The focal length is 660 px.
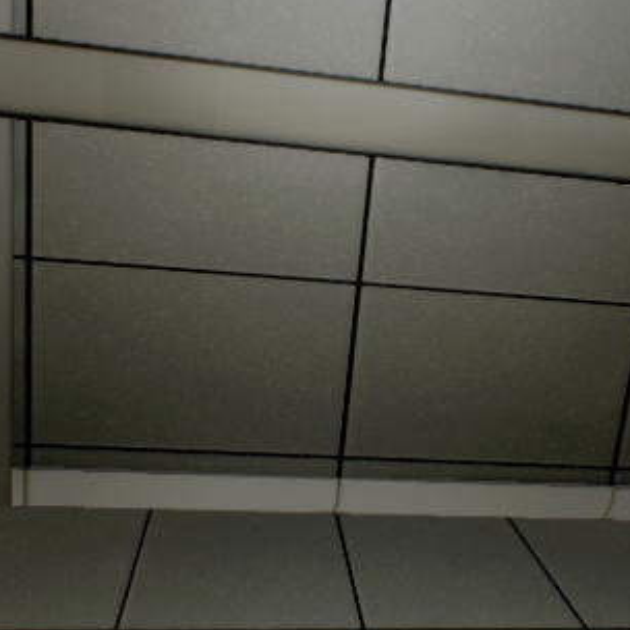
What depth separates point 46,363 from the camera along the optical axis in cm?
171

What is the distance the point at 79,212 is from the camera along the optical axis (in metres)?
1.63

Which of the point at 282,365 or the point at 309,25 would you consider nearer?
the point at 309,25

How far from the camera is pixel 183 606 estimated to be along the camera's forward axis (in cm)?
143

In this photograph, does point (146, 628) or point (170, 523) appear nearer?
point (146, 628)

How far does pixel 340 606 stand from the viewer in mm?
1464

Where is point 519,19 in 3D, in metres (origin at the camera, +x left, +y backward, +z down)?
(-0.51, -1.61, -0.73)

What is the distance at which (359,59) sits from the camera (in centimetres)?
160

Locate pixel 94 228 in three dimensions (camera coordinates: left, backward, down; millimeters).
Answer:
(533, -1640, -211)

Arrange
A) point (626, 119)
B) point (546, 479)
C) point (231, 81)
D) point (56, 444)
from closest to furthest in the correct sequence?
point (231, 81)
point (626, 119)
point (56, 444)
point (546, 479)

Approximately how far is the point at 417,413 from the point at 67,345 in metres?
0.94

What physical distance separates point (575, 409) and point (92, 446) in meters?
1.33

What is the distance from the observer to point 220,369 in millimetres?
1750

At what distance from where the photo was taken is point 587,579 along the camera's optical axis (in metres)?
1.63

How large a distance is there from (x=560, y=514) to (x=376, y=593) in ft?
2.33

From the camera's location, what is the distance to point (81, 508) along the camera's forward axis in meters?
1.77

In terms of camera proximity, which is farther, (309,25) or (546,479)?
(546,479)

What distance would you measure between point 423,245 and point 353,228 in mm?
192

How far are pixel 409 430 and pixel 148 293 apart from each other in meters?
0.79

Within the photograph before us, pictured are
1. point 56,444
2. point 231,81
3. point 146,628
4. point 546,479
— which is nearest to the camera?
point 146,628

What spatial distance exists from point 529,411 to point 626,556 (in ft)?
1.48

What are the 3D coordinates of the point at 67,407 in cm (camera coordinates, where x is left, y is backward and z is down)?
(63, -174, 23)

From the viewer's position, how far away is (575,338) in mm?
1818
